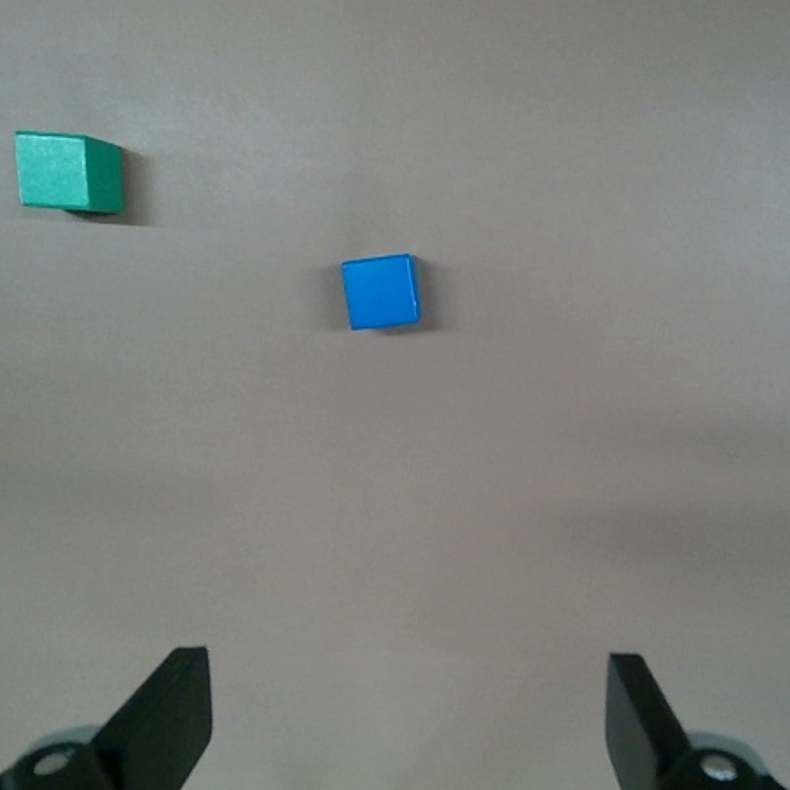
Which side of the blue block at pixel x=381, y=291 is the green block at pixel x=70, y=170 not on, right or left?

Right

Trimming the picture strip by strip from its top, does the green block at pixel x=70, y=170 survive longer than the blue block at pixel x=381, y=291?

No

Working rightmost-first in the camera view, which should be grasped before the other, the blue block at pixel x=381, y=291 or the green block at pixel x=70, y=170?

The blue block

